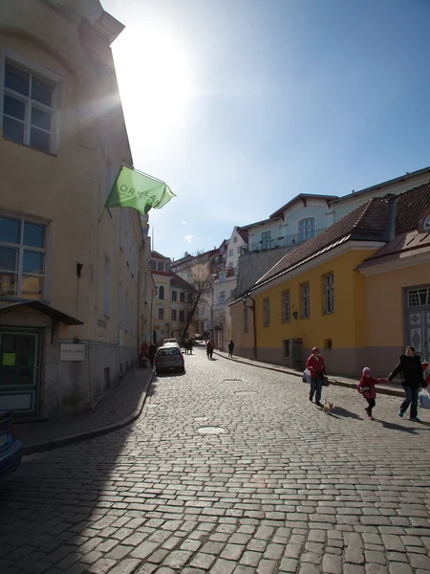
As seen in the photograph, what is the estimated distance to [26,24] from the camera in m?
10.4

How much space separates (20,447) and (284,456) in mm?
3747

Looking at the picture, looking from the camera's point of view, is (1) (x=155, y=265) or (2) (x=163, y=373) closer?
(2) (x=163, y=373)

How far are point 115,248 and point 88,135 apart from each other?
18.3 ft

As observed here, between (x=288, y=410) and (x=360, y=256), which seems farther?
(x=360, y=256)

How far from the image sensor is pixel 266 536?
4.03 metres

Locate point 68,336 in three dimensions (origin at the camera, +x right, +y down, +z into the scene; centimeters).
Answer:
(-353, 119, 1063)

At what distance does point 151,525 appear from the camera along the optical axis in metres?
4.32

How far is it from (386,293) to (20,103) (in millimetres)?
13743

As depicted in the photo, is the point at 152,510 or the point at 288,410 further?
the point at 288,410

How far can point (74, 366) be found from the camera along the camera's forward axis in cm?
1069

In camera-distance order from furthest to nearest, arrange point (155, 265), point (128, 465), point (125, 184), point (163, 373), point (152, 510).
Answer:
point (155, 265)
point (163, 373)
point (125, 184)
point (128, 465)
point (152, 510)

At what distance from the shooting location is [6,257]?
32.6 feet

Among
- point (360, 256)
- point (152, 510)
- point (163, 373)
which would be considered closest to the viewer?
point (152, 510)

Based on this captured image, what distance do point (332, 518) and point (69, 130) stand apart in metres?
10.7

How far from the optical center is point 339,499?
4941mm

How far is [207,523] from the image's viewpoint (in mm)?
4332

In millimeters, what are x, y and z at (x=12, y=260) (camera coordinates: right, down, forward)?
(-4596, -598, 10039)

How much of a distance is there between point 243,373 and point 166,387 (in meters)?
6.51

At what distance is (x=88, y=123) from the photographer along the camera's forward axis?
38.8 feet

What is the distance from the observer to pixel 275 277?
28.0 metres

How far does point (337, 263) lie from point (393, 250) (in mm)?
2952

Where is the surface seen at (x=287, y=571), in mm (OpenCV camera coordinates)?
(559, 2202, 3420)
